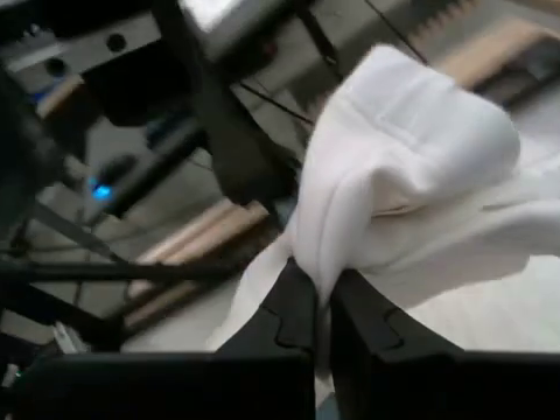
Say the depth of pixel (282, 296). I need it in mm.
Depth: 78 mm.
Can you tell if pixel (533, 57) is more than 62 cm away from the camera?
Nope
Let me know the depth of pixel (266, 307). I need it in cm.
It's roughly 7.3 cm from the lens.
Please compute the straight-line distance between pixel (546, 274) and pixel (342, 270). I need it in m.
Around 0.328 m, point to point.
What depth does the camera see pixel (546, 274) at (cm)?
I'd estimate 33.3 cm.
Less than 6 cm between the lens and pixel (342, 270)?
Nope
